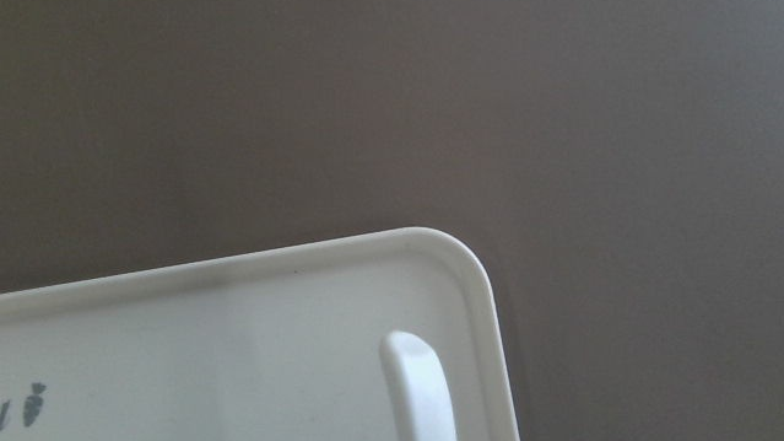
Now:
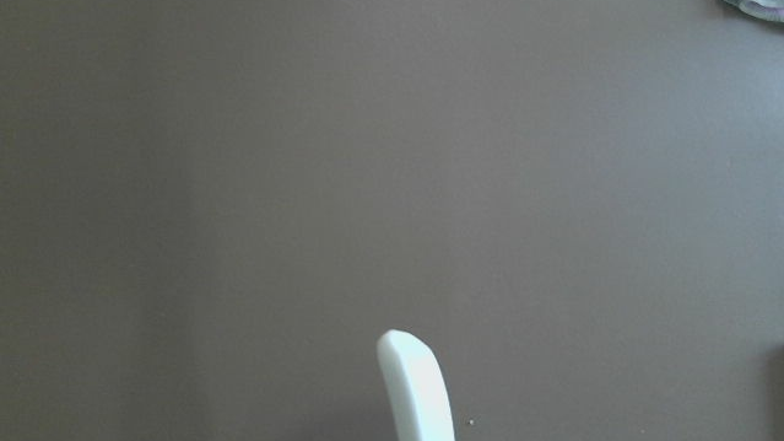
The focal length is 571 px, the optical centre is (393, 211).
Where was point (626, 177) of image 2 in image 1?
out of view
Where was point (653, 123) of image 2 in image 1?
out of view
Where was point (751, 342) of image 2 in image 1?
out of view
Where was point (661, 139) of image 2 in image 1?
out of view
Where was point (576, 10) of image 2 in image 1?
out of view
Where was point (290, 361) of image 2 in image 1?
out of view
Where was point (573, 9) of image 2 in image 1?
out of view
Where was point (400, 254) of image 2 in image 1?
out of view
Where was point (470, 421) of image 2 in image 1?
out of view
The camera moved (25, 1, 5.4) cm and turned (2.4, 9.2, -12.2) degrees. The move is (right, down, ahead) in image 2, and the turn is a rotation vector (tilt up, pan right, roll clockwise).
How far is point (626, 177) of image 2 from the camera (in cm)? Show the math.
In image 1: out of view, so can't triangulate
Depth by eye ~ 35.8 cm
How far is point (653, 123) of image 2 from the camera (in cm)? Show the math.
In image 1: out of view, so can't triangulate
Depth by eye ~ 37.2 cm
